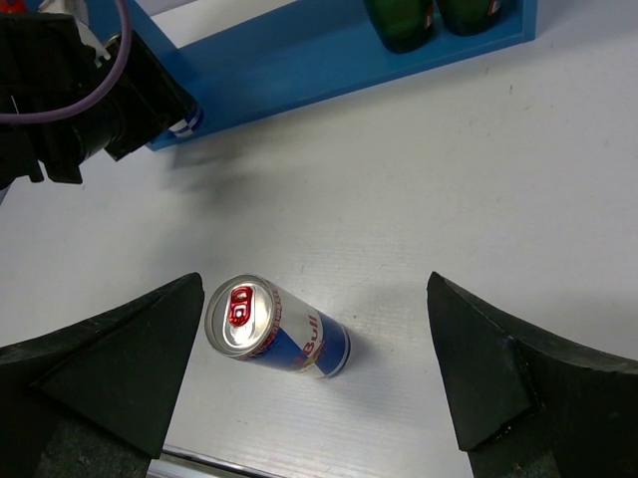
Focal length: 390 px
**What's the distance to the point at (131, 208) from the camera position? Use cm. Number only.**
54.1

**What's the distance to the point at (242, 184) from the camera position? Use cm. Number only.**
47.2

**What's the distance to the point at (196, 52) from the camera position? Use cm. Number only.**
62.0

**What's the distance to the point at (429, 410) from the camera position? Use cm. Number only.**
29.6

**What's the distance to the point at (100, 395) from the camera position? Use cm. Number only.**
8.3

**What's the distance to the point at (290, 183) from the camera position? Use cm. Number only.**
44.3

